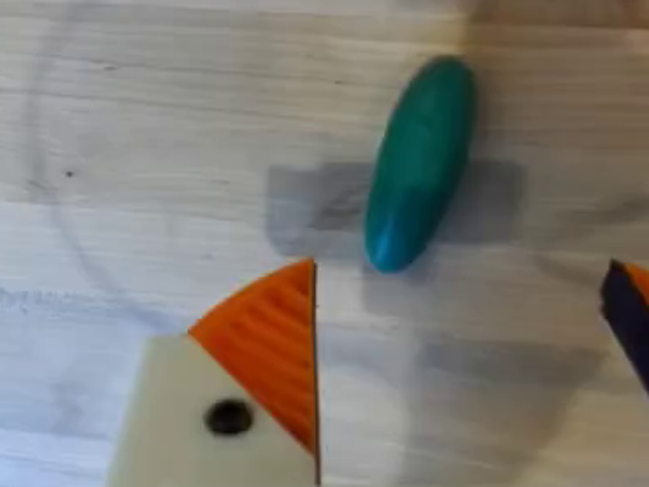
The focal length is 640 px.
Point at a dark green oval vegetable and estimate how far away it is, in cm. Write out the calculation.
Location: (425, 148)
Edges: (384, 272), (455, 59)
Apparent size = √((455 - 384)² + (272 - 59)²) = 225 px
Real size ≈ 9.0 cm
Distance = focal length × real size / apparent size = 640 × 9.0 / 225 = 25.6 cm
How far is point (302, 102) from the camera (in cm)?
27.5
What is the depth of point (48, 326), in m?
0.335
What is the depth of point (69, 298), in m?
0.327
